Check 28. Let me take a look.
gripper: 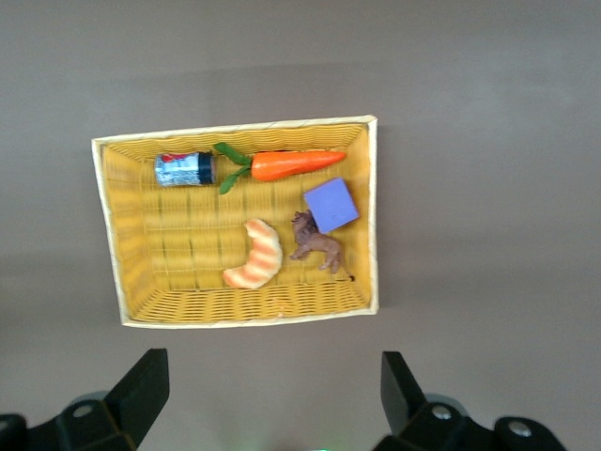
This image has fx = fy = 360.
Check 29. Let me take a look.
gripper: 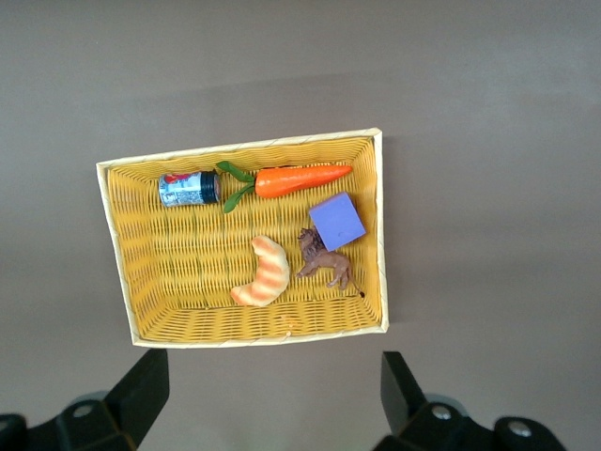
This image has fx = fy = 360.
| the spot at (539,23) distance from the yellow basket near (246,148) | 17.7 inches |
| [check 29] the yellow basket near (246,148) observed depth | 19.1 inches |
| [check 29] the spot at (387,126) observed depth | 21.2 inches |
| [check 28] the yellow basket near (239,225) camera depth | 22.8 inches |
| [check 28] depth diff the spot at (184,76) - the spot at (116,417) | 17.0 inches |
